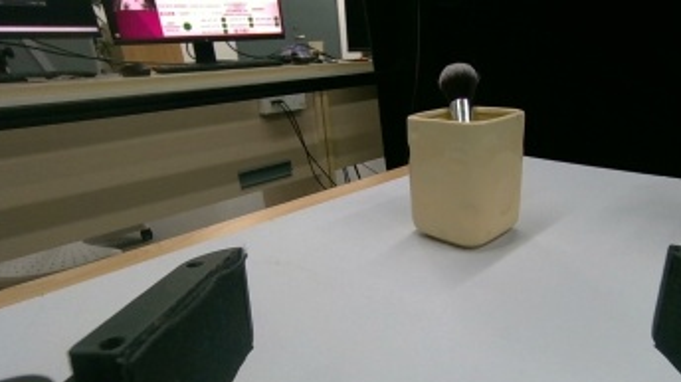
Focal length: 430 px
### Along the camera's left-right direction, which way would the monitor have to move to get farther from the cup: right or left?
A: right
B: left
B

### If a cover slid in from the right edge of the image, would the cup be hidden after or before the monitor?
A: after
B: before
B

### Reading the image from its top edge downward, does the cup come after the monitor?
A: no
B: yes
B

### Suppose a person claims the monitor is farther from the lens than the cup. Is that person right or wrong?
A: wrong
B: right
B

### Suppose a depth sensor read the monitor as exactly as far away as the cup, and the reading for the cup was accurate. Was the reading for the monitor too low or too high?
A: too low
B: too high
A

